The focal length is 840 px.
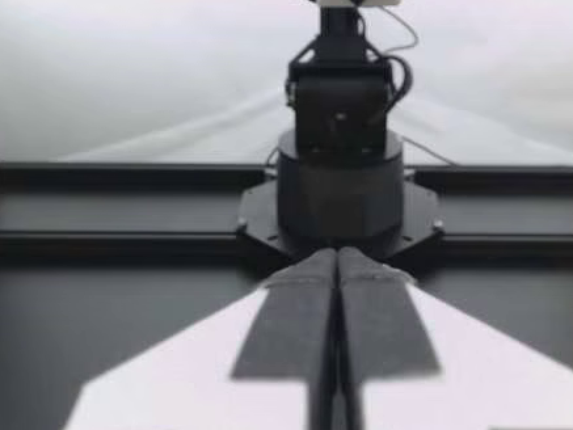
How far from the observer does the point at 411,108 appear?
1.023 meters

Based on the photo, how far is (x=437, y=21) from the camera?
0.972 m

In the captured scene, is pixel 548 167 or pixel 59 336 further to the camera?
pixel 548 167

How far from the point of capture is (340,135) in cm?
74.5

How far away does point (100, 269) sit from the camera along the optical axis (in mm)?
790

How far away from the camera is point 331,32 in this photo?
0.703 metres

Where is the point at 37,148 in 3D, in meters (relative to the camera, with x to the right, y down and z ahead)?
(-0.306, -0.082, 1.058)

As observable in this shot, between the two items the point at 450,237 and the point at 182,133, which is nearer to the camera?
the point at 450,237

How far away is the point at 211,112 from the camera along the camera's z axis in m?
1.033

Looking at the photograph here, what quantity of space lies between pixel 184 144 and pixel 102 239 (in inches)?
10.20

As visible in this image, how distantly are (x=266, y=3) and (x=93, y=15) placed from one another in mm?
200

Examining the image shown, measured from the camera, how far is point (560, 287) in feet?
2.415

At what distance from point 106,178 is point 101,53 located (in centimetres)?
15.3

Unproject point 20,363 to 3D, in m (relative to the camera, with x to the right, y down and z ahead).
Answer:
(-0.205, 0.115, 0.659)

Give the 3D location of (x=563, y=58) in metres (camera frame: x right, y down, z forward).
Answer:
(0.326, -0.185, 0.970)

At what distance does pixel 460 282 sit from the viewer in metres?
0.748

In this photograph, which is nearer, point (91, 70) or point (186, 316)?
point (186, 316)

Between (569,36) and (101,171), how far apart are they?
56.3 centimetres

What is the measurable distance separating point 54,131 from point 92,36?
132 mm

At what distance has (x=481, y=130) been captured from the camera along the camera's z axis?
1020 millimetres

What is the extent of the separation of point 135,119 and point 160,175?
0.108 meters
